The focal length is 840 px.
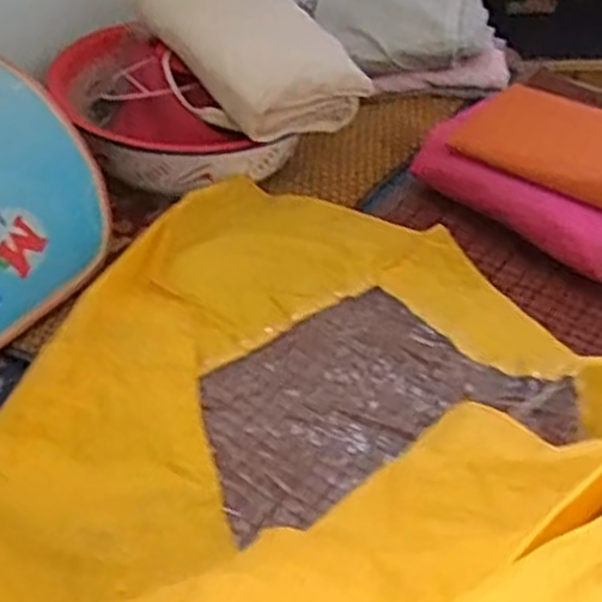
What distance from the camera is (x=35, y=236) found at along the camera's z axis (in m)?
0.933

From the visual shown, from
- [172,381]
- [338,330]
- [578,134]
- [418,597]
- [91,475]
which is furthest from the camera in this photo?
[578,134]

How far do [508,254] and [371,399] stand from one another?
0.985ft

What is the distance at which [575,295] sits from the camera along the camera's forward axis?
1014mm

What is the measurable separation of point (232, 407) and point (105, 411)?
13.3 centimetres

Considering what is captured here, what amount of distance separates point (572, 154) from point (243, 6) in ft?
1.525

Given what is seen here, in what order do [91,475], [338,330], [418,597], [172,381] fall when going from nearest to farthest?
1. [418,597]
2. [91,475]
3. [172,381]
4. [338,330]

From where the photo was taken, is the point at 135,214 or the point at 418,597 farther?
the point at 135,214

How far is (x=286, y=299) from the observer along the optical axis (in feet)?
3.245

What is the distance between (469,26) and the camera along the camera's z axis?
1335 mm

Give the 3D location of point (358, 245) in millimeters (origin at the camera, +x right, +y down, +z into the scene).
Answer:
(73, -70, 1078)

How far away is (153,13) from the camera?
43.91 inches

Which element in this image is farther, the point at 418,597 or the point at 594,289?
the point at 594,289

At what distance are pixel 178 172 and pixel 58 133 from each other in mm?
171

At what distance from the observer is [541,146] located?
1115 mm

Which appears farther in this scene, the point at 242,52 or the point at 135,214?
the point at 135,214

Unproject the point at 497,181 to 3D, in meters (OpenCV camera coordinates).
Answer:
(0.245, -0.149, 1.061)

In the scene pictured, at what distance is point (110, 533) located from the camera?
2.365ft

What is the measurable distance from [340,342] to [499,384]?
183 mm

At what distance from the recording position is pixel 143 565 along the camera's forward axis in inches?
27.42

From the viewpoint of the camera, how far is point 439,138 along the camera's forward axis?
116.1 centimetres

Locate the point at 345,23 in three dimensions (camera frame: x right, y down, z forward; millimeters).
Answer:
(68, -426, 1298)

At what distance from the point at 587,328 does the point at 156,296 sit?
0.503 metres
